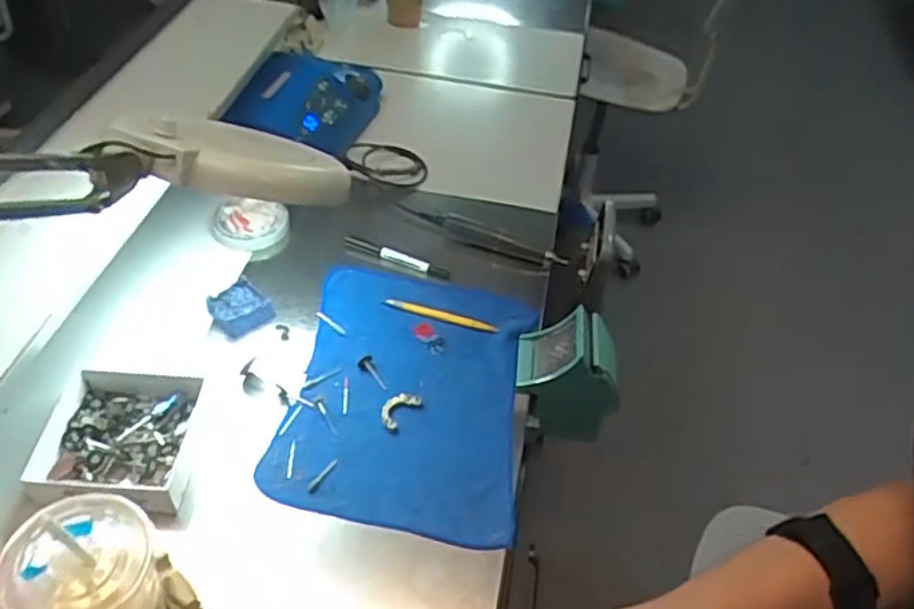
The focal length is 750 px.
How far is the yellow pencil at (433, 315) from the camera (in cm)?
84.7
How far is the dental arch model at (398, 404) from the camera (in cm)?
77.0
